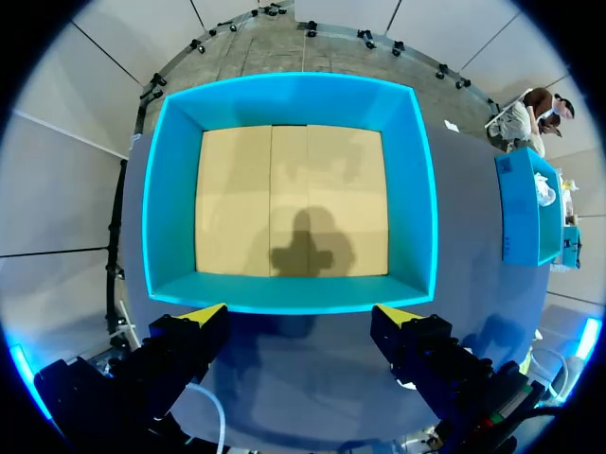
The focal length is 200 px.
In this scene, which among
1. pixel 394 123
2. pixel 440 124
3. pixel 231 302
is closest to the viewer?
pixel 231 302

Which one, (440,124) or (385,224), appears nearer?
(385,224)

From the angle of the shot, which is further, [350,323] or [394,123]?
[350,323]

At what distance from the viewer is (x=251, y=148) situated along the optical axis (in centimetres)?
33.8

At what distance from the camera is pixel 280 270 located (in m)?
0.339

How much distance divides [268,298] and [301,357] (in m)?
0.208

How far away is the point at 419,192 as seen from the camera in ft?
0.757

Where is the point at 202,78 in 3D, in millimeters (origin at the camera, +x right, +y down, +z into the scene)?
(-819, -1271, 1135)

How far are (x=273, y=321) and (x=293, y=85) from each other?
0.391m

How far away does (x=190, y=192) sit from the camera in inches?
12.62

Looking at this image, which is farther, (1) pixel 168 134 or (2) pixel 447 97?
(2) pixel 447 97

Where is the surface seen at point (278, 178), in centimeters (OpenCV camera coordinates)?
(-3.9, -9.3, 33.9)

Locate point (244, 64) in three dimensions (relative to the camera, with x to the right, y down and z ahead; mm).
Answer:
(-453, -1339, 1140)

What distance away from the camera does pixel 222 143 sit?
0.337m

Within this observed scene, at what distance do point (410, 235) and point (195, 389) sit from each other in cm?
59.8

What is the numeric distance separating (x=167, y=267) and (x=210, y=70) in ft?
5.750

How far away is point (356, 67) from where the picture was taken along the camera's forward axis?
1.145 meters

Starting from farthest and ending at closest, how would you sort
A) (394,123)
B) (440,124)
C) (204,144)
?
1. (440,124)
2. (204,144)
3. (394,123)

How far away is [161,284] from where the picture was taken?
22.7cm

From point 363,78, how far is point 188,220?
0.359 meters

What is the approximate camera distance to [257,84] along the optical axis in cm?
21.9

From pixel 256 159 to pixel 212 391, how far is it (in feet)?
1.788

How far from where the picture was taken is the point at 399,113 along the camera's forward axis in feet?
0.826
